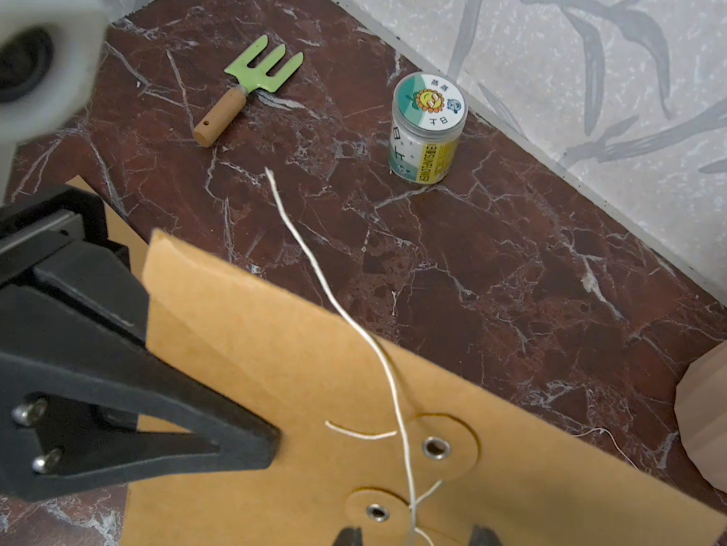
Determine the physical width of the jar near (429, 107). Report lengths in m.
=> 0.076 m
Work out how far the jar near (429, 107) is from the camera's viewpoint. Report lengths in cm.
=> 45.1 cm
